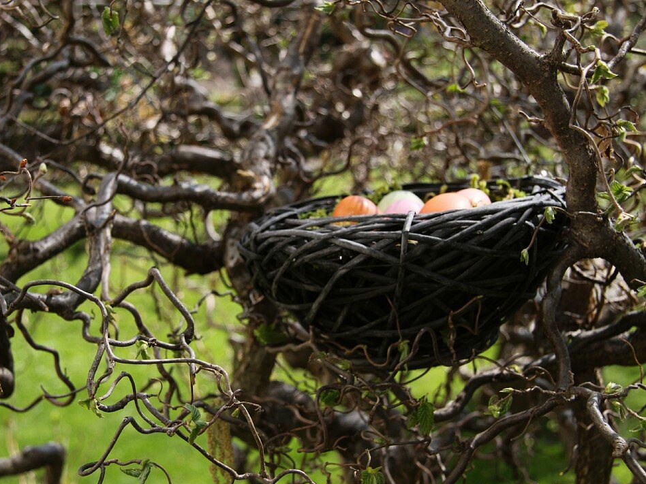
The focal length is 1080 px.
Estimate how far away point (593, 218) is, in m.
0.990
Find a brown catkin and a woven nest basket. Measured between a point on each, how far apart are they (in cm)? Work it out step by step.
Brown catkin: pixel (221, 452), depth: about 105.1 cm
Woven nest basket: pixel (408, 273), depth: about 97.3 cm
Gap across the image: about 24.6 cm
Depth gap = 105.1 - 97.3 = 7.8 cm
Straight-line distance = sqrt(gap across the image^2 + depth gap^2) = sqrt(24.6^2 + 7.8^2) = 25.8 cm
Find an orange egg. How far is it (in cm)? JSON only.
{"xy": [445, 203], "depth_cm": 110.3}
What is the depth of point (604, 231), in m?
0.997
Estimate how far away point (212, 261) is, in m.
1.392
